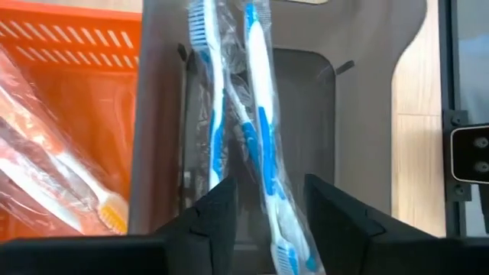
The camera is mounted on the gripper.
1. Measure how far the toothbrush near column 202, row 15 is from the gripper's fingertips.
9.9cm.
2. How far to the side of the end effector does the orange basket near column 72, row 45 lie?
Left by 11.7cm.
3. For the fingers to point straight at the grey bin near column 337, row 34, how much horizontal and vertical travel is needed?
Right by 5.2cm, up by 6.6cm.
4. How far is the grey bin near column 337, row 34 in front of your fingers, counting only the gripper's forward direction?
8.7cm.
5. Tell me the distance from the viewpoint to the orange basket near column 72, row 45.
14.9cm.
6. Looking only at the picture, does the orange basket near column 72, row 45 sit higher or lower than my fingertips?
Higher.
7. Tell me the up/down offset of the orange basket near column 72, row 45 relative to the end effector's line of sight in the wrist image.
Up by 5.9cm.
